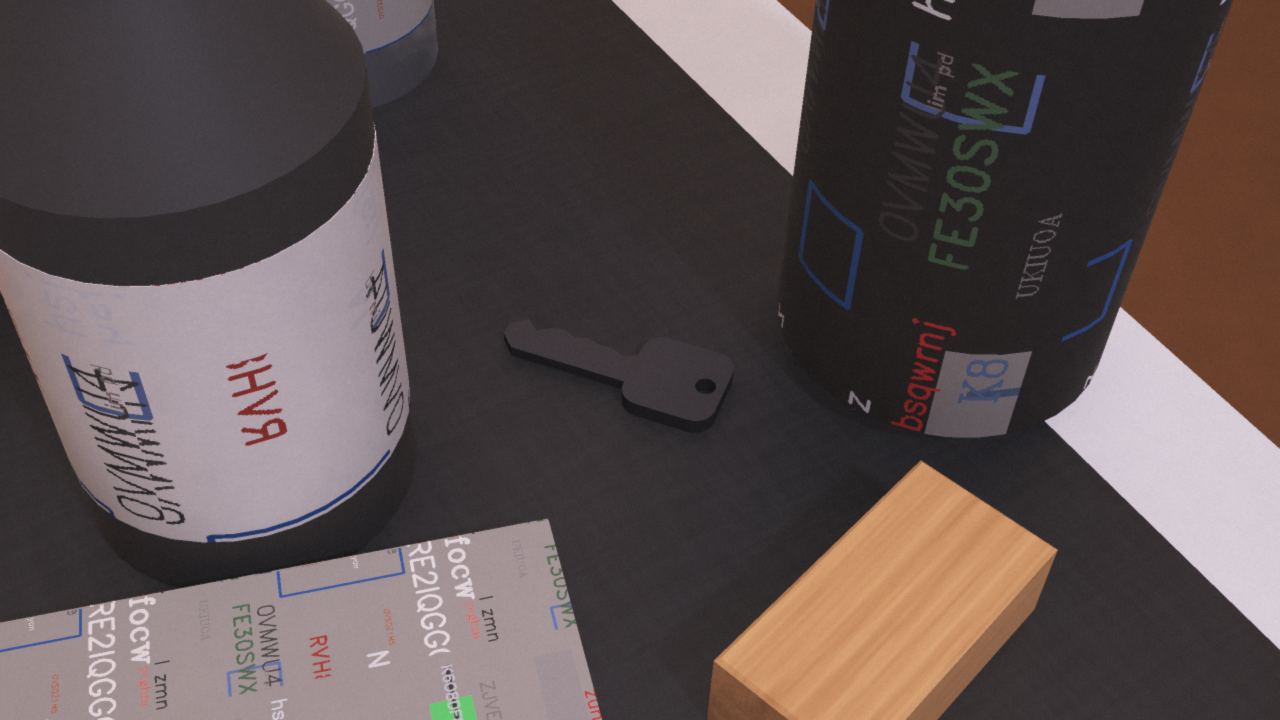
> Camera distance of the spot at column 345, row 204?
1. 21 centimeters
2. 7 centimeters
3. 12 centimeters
1
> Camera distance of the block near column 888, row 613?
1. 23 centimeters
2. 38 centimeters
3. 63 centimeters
1
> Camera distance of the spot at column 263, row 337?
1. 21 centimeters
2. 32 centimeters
1
